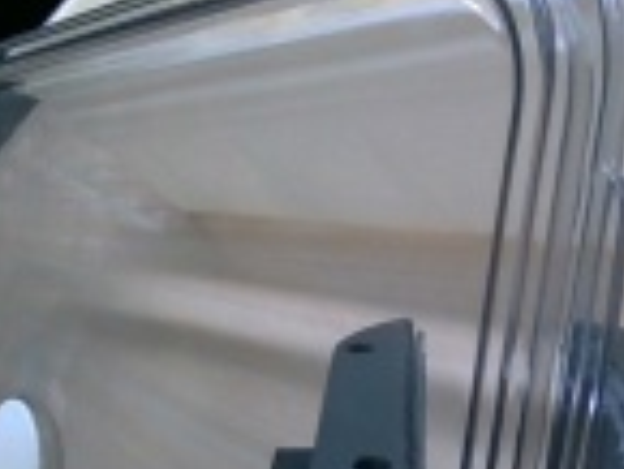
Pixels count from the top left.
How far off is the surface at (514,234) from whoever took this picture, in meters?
0.102 m.
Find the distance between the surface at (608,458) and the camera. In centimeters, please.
8.5 cm.
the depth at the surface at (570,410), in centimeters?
9.3 cm.
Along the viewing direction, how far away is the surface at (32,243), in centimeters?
31.9 cm.
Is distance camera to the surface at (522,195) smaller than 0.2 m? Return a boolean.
True
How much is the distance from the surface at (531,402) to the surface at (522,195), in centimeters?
2.3 cm.
